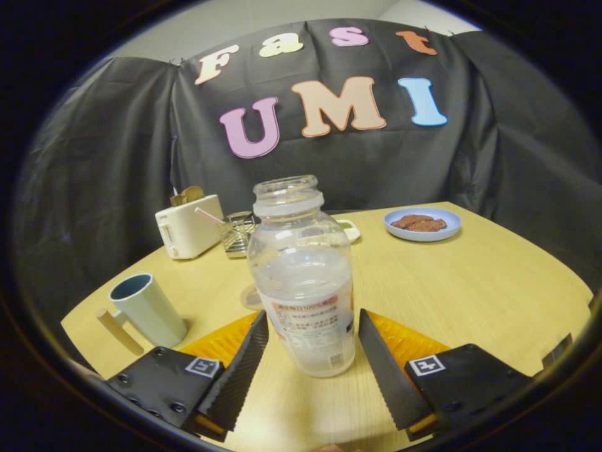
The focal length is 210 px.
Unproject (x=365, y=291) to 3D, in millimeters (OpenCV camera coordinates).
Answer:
(89, 105, 262)

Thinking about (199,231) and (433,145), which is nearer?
(199,231)

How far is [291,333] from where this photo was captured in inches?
4.36

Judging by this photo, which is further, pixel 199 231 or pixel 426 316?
pixel 199 231

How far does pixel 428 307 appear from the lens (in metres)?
0.195

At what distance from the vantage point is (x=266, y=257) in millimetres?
104

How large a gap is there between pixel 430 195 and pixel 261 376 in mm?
812

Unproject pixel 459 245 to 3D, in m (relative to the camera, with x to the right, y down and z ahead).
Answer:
(0.305, 0.041, 0.311)

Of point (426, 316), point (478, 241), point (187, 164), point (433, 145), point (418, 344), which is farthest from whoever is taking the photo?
point (187, 164)

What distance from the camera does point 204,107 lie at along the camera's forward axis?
2.750 feet

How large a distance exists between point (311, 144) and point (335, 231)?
2.502ft

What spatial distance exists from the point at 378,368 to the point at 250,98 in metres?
1.083

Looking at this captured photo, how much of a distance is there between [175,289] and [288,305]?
1.236 feet

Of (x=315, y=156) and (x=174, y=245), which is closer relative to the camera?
(x=174, y=245)

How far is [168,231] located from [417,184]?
863 mm

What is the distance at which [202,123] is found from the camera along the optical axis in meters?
0.869

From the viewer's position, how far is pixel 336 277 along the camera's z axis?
10.3cm

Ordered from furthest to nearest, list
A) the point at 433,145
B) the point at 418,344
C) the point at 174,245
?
the point at 433,145
the point at 174,245
the point at 418,344

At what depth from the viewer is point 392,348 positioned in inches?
3.26

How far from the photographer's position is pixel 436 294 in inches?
8.39

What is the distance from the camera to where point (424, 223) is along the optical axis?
416 millimetres

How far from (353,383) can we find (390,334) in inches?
3.35

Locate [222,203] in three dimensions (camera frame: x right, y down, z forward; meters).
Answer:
(-0.395, -0.129, 0.973)
